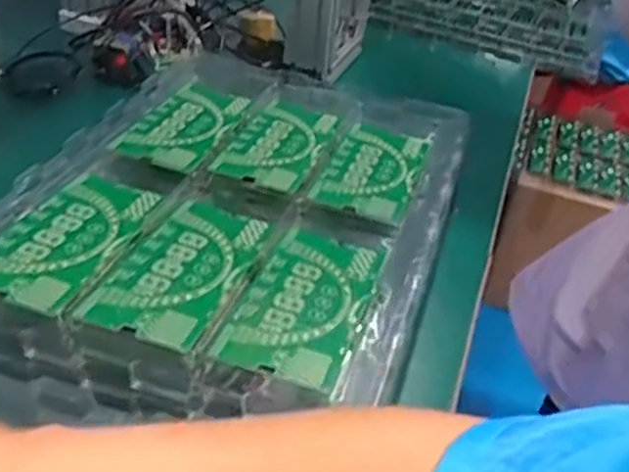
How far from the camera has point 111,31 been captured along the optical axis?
1339 millimetres

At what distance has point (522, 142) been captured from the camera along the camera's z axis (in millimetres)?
1773

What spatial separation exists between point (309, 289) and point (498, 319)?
2.931ft

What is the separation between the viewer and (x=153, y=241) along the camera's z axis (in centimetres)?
79.9

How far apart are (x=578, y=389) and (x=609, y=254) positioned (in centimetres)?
22.6

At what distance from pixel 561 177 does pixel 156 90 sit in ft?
3.246

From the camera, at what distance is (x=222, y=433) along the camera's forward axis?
30.6cm

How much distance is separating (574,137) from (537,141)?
9.9 cm

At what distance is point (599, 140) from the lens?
5.960 ft

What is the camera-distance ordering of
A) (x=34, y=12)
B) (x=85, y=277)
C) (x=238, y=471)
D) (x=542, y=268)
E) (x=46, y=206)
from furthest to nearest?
(x=34, y=12)
(x=542, y=268)
(x=46, y=206)
(x=85, y=277)
(x=238, y=471)

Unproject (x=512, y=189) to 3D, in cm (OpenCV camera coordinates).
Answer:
(45.5, -10.7, 176.5)

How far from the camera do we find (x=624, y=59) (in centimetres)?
180.0

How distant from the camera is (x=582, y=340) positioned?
1088 mm

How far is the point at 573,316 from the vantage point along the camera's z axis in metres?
1.090

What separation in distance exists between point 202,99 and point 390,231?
35.1cm

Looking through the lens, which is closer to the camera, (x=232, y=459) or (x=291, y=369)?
(x=232, y=459)

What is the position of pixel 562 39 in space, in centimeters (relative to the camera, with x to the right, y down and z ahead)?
(47.5, -37.5, 146.4)

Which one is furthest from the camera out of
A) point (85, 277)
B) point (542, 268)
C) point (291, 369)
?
point (542, 268)

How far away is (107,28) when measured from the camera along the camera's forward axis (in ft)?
4.413

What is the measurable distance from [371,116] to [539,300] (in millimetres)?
370

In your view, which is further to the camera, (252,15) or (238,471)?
(252,15)

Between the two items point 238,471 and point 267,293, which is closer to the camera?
point 238,471

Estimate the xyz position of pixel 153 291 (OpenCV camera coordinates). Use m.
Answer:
(-0.151, 0.052, 0.732)
